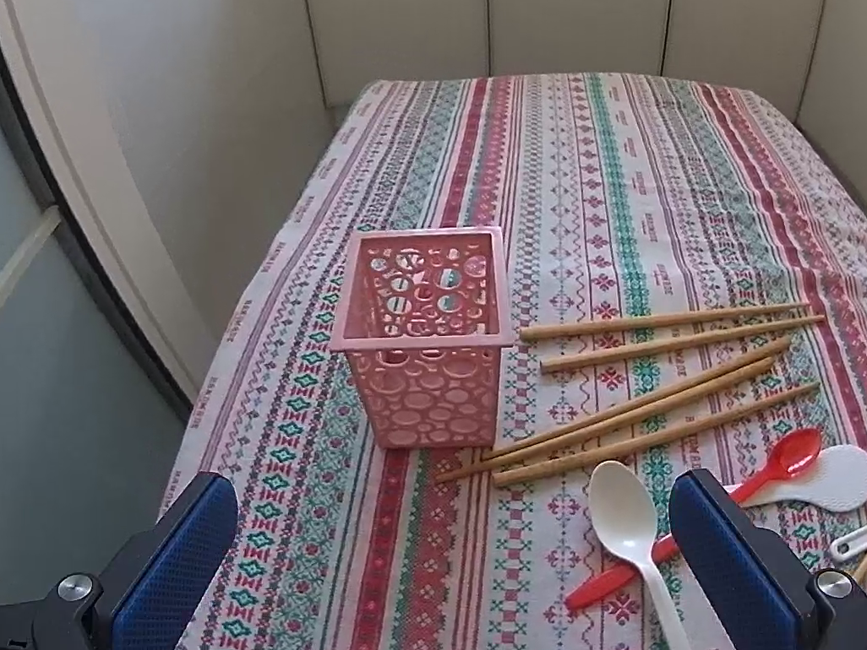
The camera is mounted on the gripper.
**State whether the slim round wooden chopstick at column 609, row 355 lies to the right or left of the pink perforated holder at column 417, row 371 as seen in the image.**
right

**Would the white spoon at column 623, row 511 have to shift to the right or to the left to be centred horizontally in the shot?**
left

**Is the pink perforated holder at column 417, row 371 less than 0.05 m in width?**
no

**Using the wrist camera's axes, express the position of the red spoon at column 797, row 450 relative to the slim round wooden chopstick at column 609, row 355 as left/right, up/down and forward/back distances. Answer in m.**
right 0.113 m, down 0.058 m, back 0.061 m

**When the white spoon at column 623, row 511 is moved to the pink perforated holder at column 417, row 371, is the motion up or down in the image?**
up

